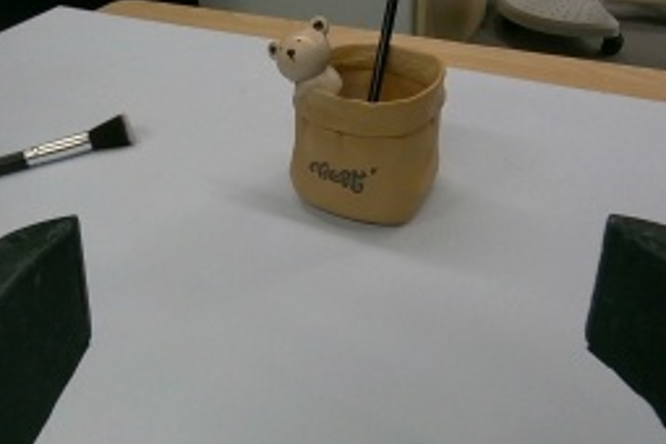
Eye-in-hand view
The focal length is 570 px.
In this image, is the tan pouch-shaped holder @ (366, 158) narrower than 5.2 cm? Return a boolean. False
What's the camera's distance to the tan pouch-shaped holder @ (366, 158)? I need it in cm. That's 28.1 cm.
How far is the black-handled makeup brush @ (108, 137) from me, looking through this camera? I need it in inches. Its depth is about 15.8 in.
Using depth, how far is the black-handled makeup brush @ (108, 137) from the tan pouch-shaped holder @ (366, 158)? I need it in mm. Best guess: 205 mm.
